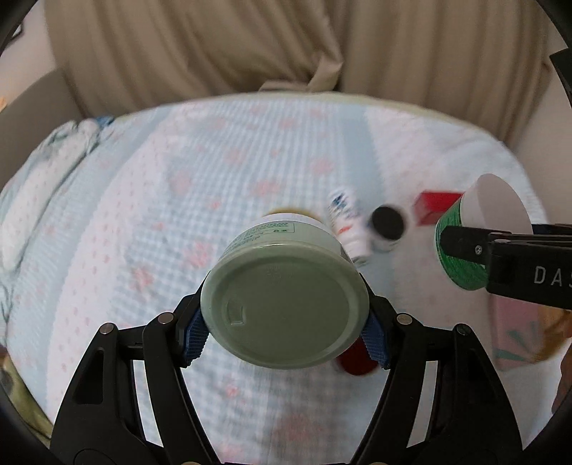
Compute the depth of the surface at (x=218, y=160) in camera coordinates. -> 45.0cm
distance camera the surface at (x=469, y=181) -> 37.8cm
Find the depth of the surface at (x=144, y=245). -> 33.4cm
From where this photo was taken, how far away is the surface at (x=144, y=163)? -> 47.0cm
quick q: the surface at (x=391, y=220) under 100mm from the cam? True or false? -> false
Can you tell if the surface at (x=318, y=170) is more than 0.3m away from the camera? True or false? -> true
